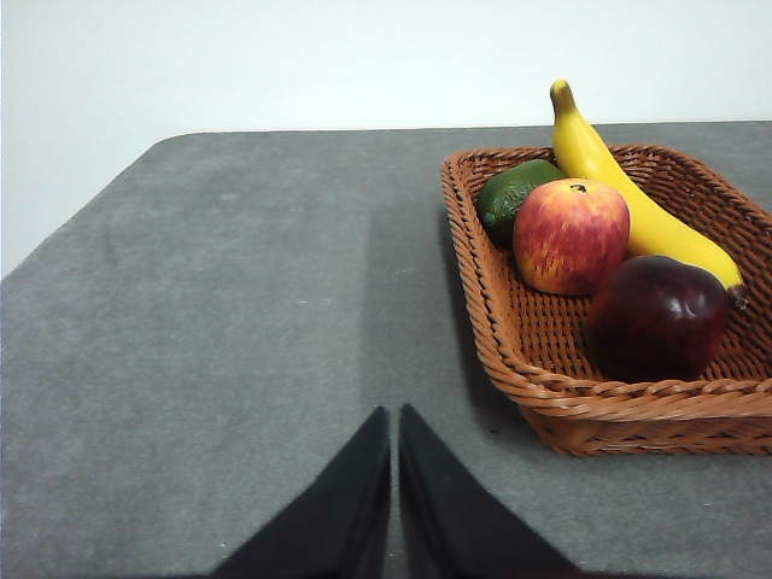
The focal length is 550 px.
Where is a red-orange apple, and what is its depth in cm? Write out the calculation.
Pixel: (572, 226)
Edges: (571, 179), (571, 294)
Apparent size = 294 - 179 = 115 px
Real size ≈ 7.2 cm
Depth = focal length * real size / apparent size = 550 * 7.2 / 115 = 34.4 cm
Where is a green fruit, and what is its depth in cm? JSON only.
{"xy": [504, 192], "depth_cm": 38.9}
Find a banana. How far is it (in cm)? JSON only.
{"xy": [658, 234], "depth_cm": 34.7}
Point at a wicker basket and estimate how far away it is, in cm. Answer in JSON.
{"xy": [679, 183], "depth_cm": 41.8}
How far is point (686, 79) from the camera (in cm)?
68.9
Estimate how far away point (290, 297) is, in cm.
37.8
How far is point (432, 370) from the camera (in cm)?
31.3
